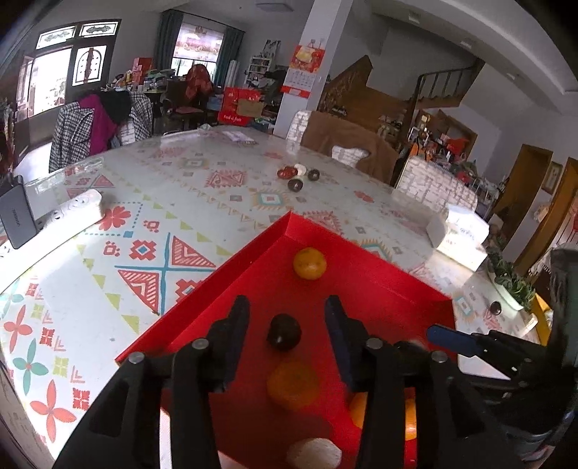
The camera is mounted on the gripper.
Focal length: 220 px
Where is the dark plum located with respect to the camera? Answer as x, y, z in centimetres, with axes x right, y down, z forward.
(-0.3, 6.2, 14.8)
